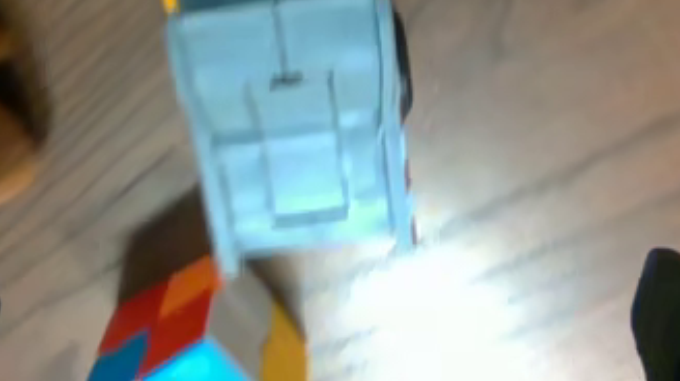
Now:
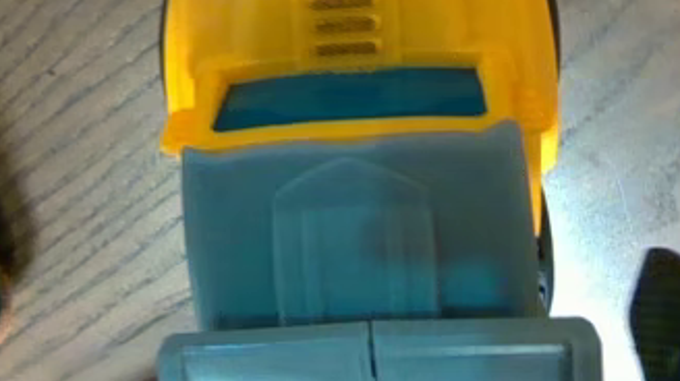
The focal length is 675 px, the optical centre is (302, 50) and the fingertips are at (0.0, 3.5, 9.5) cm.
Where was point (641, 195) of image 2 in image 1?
[482, 39]
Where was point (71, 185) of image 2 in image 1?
[79, 66]
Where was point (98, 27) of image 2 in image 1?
out of view
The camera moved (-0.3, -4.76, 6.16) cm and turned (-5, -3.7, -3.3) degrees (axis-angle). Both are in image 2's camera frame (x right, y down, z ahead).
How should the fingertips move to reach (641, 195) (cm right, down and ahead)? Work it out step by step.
Match in image 1: (482, 39)
Lens distortion: small
Corrected for the turn = (482, 39) rotated by (5, 3.7, 3.3) degrees = (533, -9)
Parallax in y = -9 - 195 = -204 px
Pixels from centre = -9 - 50 = -59 px
Depth = (focal length * move down - pixels from centre * move ahead) / parallax = (675 * (-4.76) - (-59) * 6.16) / (-204) = (-3213 - (-363.44)) / (-204) = -2849.56 / (-204) = 14.0 cm
Right of the camera = (x - centre x) * depth / focal length = (641 - 302) * 14.0 / 675 = 7.0 cm
Down from the camera = (y - centre y) * depth / focal length = (195 - 50) * 14.0 / 675 = 3.0 cm
From the fingertips = (right, down, depth) - fingertips = (7.0, 3.0, 14.0) - (0.0, 3.5, 9.5) = (7.0, -0.5, 4.5) cm
Between the fingers? no
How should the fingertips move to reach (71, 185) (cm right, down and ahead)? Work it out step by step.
Match in image 1: (79, 66)
Lens distortion: small
Corrected for the turn = (79, 66) rotated by (5, 3.7, 3.3) degrees = (127, -4)
Parallax in y = -4 - 185 = -189 px
Pixels from centre = -4 - 50 = -54 px
Depth = (focal length * move down - pixels from centre * move ahead) / parallax = (675 * (-4.76) - (-54) * 6.16) / (-189) = (-3213 - (-332.64)) / (-189) = -2880.36 / (-189) = 15.2 cm
Right of the camera = (x - centre x) * depth / focal length = (71 - 302) * 15.2 / 675 = -5.2 cm
Down from the camera = (y - centre y) * depth / focal length = (185 - 50) * 15.2 / 675 = 3.0 cm
From the fingertips = (right, down, depth) - fingertips = (-5.2, 3.0, 15.2) - (0.0, 3.5, 9.5) = (-5.2, -0.5, 5.7) cm
Between the fingers? no
